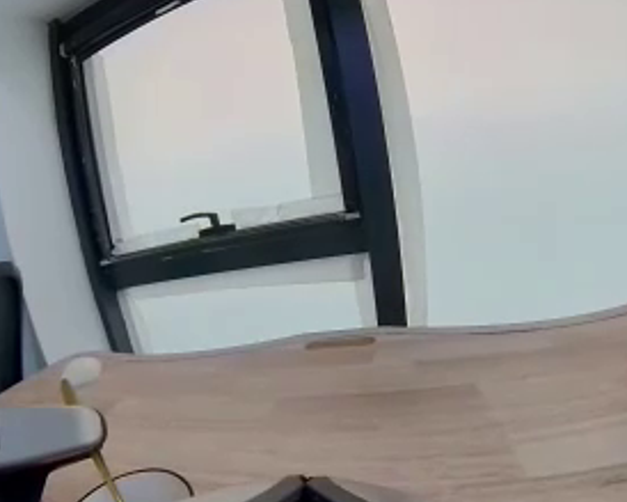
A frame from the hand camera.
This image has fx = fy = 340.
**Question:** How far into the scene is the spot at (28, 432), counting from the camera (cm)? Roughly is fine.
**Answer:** about 12 cm

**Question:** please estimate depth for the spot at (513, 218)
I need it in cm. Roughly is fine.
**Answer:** about 79 cm

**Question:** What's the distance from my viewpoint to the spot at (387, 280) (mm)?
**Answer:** about 788 mm

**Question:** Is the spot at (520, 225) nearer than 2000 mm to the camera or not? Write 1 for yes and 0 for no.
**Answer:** 1

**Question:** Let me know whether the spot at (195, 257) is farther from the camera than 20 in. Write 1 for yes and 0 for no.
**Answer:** 1

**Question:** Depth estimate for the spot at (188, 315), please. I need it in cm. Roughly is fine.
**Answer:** about 101 cm

